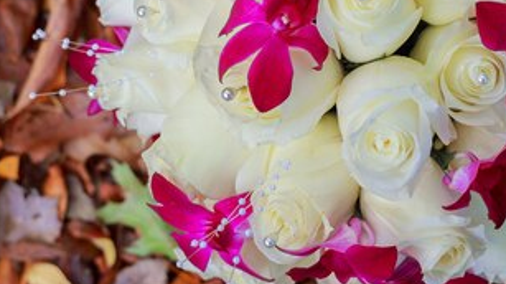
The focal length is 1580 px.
1. Looking at this photo, what's the depth of the green leaf @ (x=139, y=215)? I need it in cm. No need to be exact. Number only.
95
2. Depth of the pink orchid @ (x=276, y=30) from the viewer? I need it in cm. No need to be exact. Number only.
66
3. Estimate how far from the lens the spot at (x=272, y=91) is. I need it in cm. No need to be exact. Number only.
65
4. From the camera, how far is the spot at (x=266, y=103)? I need it in cm. No need to be exact. Number only.
65
5. How distant is the pink orchid @ (x=276, y=30) from the green leaf @ (x=139, y=215)? I need it in cm. No need to be exact. Number only.
32
6. dist the spot at (x=248, y=30) to the spot at (x=272, y=91)? I need it in cm. No need to be exact. Number only.
3
